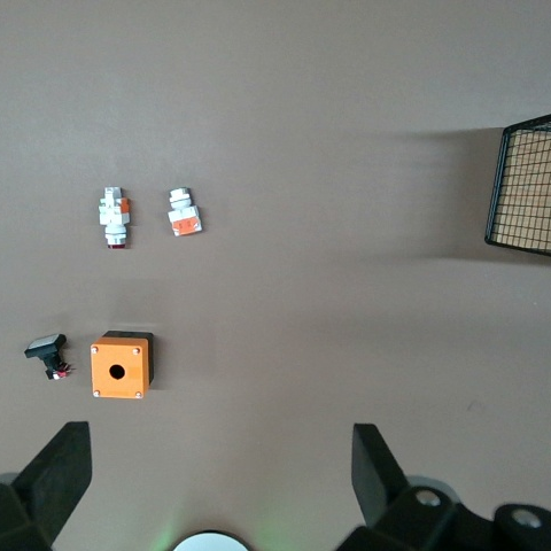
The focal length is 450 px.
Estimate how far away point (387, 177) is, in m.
0.61
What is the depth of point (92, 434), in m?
0.70
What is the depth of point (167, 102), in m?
0.60
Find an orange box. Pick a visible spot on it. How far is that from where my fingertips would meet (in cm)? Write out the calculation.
Where the fingertips would meet: pixel (221, 448), depth: about 16.4 cm
Orange box: pixel (122, 355), depth: about 60.9 cm
Ahead = object depth - fingertip depth = 60.9 - 16.4 = 44.5 cm
Right of the fingertips: about -16.4 cm
Down from the fingertips: about 4.0 cm
Total distance = sqrt(ahead^2 + right^2 + down^2) = sqrt(44.5^2 + (-16.4)^2 + 4.0^2) = 47.6 cm
